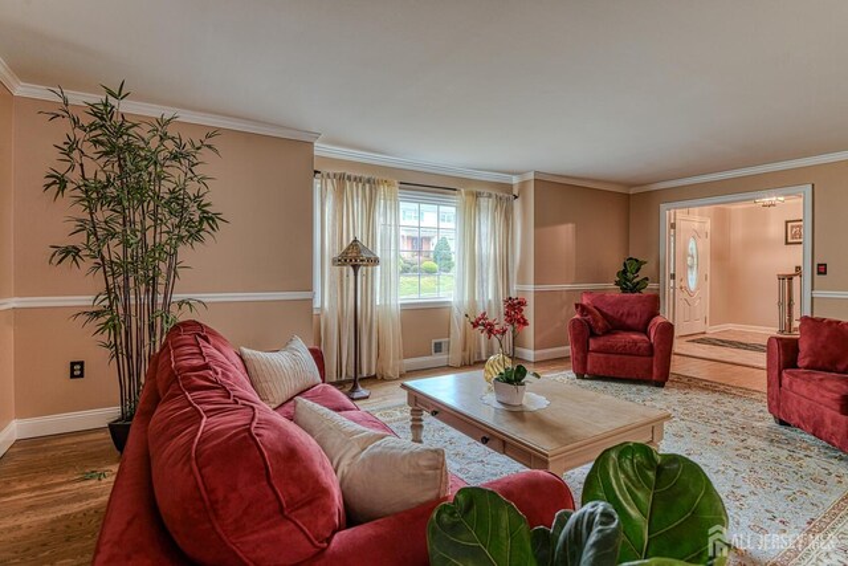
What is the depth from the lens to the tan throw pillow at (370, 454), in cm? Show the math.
Edges: (292, 418), (448, 477)
Physical size across the line of sight ≈ 36.0 cm
Size in pixels = √((448 − 292)² + (477 − 418)²) = 167 px
Focal length ≈ 420 px
Distance = focal length × physical size ÷ size in pixels = 420 × 36.0 ÷ 167 = 90.5 cm
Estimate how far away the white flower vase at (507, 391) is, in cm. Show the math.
Edges: (493, 392), (526, 392)
Physical size across the line of sight ≈ 17.1 cm
Size in pixels = 526 − 493 = 33 px
Distance = focal length × physical size ÷ size in pixels = 420 × 17.1 ÷ 33 = 217.6 cm
